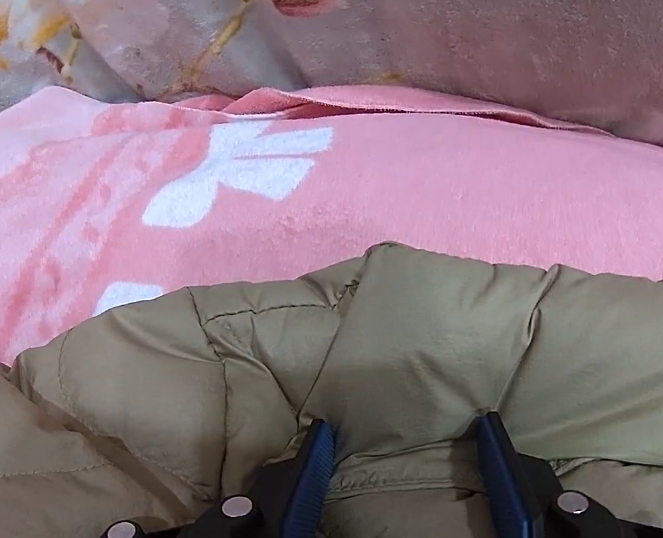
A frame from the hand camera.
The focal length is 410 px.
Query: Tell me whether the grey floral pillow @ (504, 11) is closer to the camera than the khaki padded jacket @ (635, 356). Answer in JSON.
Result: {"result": false}
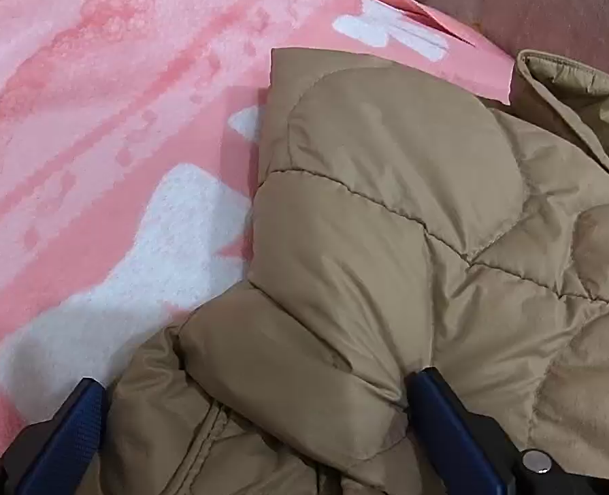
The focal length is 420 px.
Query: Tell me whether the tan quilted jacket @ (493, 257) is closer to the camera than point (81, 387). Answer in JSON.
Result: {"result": false}
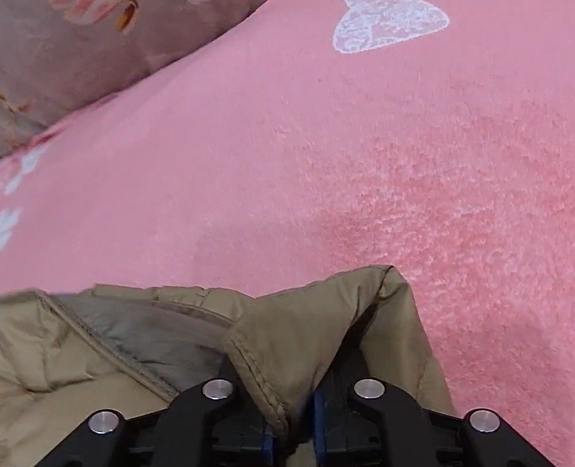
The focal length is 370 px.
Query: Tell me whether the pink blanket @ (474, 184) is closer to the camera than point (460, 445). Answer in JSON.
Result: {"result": false}
